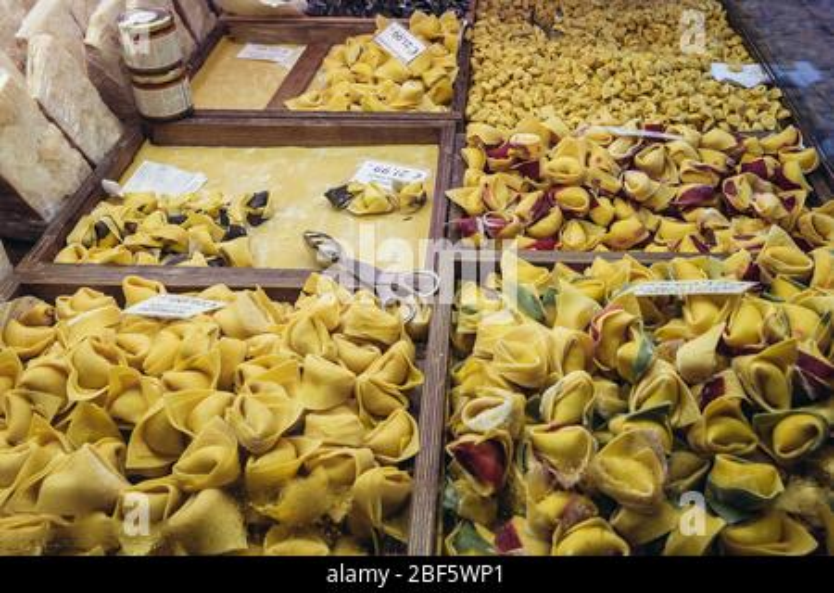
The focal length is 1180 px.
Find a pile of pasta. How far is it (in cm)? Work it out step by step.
Location: (169, 230)
Edge pixels: (67, 239), (273, 215)
Apparent size = √((273 − 67)² + (239 − 215)²) = 207 px
Actual size ≈ 21.0 cm
Distance = focal length × actual size ÷ apparent size = 1180 × 21.0 ÷ 207 = 119.7 cm
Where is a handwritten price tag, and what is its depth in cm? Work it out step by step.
Location: (692, 288)
Edge pixels: (629, 290), (755, 284)
Apparent size = √((755 − 629)² + (290 − 284)²) = 126 px
Actual size ≈ 10.4 cm
Distance = focal length × actual size ÷ apparent size = 1180 × 10.4 ÷ 126 = 97.4 cm
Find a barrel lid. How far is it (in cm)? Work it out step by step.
Location: (145, 19)
Edge pixels: (119, 23), (173, 17)
Apparent size = √((173 − 119)² + (23 − 17)²) = 54 px
Actual size ≈ 5.9 cm
Distance = focal length × actual size ÷ apparent size = 1180 × 5.9 ÷ 54 = 128.9 cm
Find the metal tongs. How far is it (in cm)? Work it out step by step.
Location: (373, 277)
Edge pixels: (304, 241), (427, 301)
Apparent size = √((427 − 304)² + (301 − 241)²) = 137 px
Actual size ≈ 12.6 cm
Distance = focal length × actual size ÷ apparent size = 1180 × 12.6 ÷ 137 = 108.5 cm
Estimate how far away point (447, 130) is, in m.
1.349
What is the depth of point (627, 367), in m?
0.921
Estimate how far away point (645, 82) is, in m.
1.406
